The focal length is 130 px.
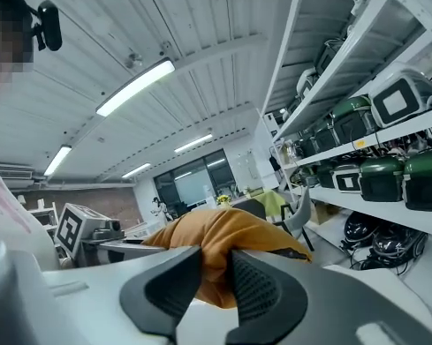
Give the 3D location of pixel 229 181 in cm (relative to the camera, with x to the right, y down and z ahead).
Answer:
(44.3, 29.2, 442.0)

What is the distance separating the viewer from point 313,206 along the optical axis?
1.383 m

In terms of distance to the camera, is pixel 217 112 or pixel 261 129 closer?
pixel 217 112

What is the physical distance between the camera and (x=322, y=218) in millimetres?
1320

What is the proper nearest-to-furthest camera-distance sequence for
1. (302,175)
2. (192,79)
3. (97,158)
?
(302,175), (192,79), (97,158)

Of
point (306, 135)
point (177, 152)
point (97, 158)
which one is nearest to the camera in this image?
point (306, 135)

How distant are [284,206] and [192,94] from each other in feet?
8.171

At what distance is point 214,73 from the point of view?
6.716 ft

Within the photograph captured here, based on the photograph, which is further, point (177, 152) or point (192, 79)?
point (177, 152)

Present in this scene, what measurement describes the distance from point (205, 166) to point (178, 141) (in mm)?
1215

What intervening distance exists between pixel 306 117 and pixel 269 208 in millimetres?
1240

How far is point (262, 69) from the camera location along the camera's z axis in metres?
2.116

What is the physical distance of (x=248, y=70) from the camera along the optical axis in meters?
2.187

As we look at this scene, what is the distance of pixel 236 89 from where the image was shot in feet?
8.808

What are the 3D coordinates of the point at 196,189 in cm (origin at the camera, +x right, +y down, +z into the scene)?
(-64.8, 55.5, 437.4)

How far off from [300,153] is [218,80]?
1.964m

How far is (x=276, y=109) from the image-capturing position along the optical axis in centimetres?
180.8

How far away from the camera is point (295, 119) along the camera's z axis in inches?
43.98

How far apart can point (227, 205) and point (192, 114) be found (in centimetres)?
236.9

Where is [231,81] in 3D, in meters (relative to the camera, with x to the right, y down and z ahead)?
(0.313, -1.819, 2.393)

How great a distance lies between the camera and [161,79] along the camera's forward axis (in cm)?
159.5

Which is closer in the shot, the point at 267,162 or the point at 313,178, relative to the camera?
the point at 313,178

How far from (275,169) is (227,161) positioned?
5.736ft
